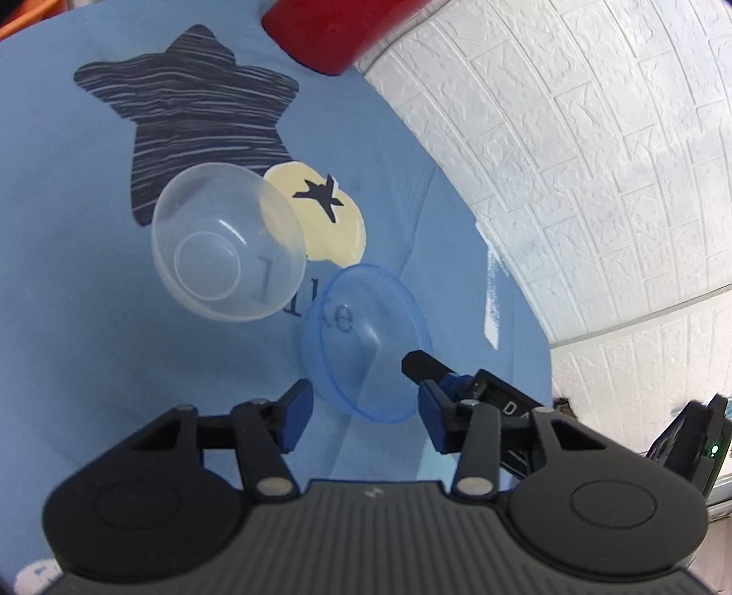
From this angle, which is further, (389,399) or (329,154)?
(329,154)

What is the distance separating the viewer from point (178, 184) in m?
0.145

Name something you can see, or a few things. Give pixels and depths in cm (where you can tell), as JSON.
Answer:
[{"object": "blue see-through bowl", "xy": [361, 321]}, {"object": "clear bowl", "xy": [220, 256]}, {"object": "red thermos jug", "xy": [339, 28], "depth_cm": 29.0}]

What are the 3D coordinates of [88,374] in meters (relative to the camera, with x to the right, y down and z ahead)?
(-0.140, 0.034, 0.118)

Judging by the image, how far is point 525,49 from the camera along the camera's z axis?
33.1cm

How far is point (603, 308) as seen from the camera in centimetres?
59.7

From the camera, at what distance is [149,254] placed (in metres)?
0.159

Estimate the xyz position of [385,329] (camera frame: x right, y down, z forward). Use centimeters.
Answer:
(0.7, 2.1, 28.3)

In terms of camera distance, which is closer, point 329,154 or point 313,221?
point 313,221

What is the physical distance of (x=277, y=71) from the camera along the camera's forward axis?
28.2 cm

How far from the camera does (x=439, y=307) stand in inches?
14.49

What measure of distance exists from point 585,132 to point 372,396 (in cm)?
46.2

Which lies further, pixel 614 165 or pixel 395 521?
pixel 614 165

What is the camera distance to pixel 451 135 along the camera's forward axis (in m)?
0.462

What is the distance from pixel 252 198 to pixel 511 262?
0.517 meters

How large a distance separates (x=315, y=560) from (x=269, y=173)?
0.845 ft

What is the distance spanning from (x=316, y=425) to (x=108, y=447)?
132mm

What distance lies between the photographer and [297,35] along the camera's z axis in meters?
0.292
